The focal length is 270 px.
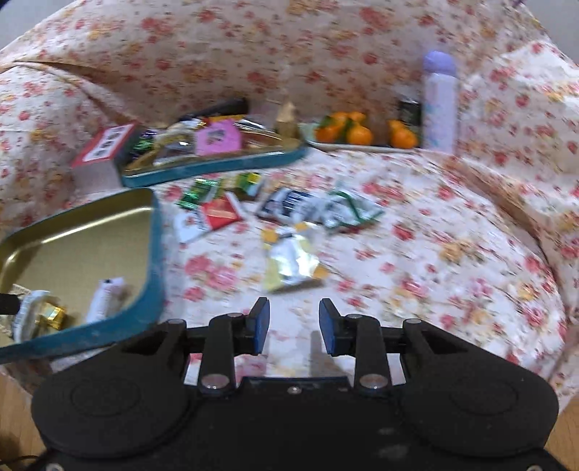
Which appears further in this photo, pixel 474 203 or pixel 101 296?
pixel 474 203

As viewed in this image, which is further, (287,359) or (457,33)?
(457,33)

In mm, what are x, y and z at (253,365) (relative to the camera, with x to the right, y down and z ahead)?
(-31, 93, 179)

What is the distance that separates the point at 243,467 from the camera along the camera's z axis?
0.03 m

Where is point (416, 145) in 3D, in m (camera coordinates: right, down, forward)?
(0.217, -0.165, 0.436)

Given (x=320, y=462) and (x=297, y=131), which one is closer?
(x=320, y=462)

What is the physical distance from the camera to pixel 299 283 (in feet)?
0.77

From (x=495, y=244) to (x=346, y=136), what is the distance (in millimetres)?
280

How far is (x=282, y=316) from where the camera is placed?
0.21m

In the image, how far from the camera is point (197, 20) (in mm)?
324

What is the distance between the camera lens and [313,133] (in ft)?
1.49

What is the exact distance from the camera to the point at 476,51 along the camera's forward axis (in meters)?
0.34

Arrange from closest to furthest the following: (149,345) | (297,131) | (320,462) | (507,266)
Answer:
(320,462), (149,345), (507,266), (297,131)

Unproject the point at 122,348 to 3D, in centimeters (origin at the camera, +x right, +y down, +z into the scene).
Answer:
(-5.2, 3.3, 6.3)

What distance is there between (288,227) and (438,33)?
0.44m

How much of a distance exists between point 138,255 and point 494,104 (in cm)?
55.7

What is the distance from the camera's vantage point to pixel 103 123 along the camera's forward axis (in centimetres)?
41.7

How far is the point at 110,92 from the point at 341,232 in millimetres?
523

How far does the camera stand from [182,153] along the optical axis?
36.1cm

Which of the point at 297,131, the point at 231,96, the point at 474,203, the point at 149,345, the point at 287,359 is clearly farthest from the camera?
the point at 231,96

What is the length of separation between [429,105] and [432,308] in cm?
35.4

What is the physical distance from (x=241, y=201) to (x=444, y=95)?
0.37 m

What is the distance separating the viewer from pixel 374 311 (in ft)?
0.68
